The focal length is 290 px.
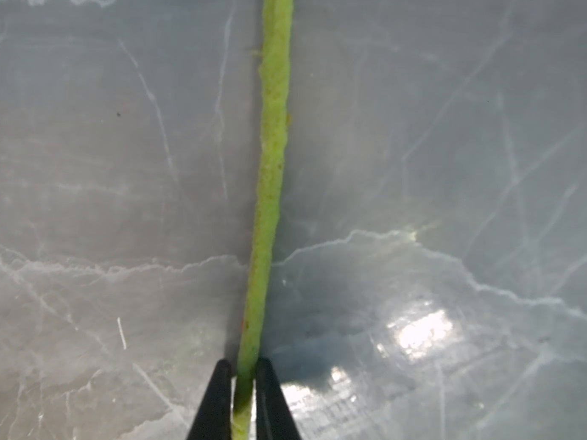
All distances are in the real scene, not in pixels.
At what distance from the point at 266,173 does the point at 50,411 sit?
128mm

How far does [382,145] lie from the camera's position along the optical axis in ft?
0.278

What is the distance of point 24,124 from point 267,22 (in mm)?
89

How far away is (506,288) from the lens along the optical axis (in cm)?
9.2

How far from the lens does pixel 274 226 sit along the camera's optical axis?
0.290ft

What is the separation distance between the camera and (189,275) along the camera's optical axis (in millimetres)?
92

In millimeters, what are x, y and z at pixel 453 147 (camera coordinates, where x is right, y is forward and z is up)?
(41, 85, 18)

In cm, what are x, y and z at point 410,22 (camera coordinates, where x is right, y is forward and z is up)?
(2.9, 7.9, 4.8)

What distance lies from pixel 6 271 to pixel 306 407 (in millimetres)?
122

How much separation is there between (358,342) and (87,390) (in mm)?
104

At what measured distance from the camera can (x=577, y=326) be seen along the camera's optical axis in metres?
0.094

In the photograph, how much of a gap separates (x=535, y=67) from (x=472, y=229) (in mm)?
40

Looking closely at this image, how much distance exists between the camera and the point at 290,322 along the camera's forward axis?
0.311ft

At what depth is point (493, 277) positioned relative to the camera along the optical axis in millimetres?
91

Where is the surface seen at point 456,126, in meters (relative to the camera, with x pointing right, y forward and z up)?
(0.042, 0.084, 0.023)

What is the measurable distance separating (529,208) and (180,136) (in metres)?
0.099

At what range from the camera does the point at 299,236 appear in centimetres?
9.0

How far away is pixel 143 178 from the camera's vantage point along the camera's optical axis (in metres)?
0.087
